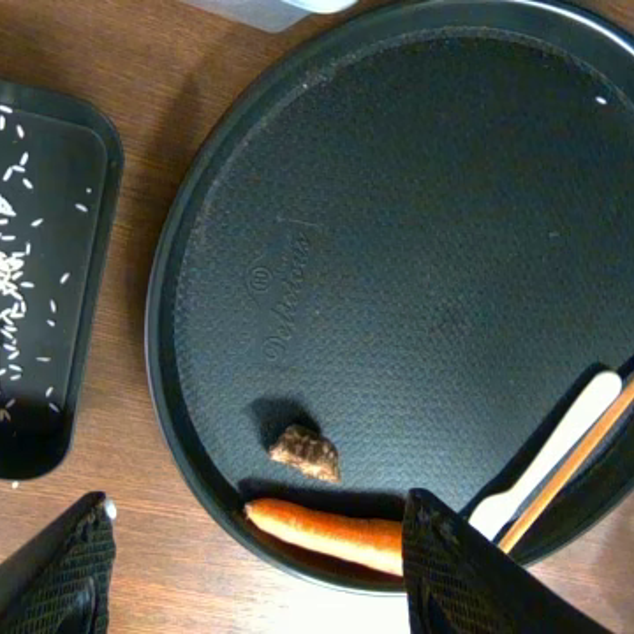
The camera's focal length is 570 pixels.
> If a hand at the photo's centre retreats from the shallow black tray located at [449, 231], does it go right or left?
Left
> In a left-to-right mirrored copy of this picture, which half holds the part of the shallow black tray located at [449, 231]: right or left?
Left
